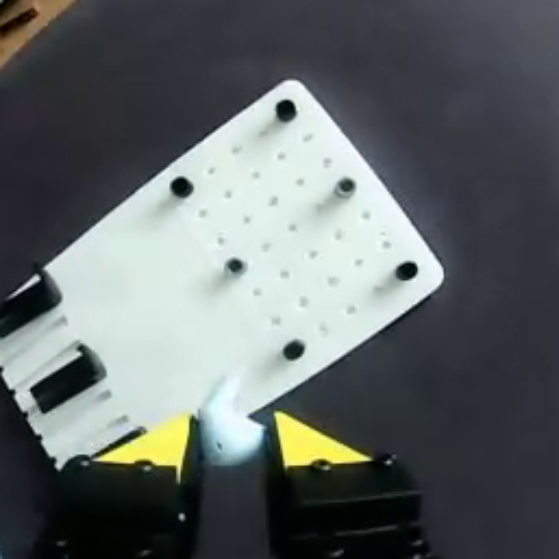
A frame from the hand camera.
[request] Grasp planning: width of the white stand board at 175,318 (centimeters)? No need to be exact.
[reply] About 16 cm.
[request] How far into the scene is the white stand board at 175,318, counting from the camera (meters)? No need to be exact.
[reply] About 0.29 m.
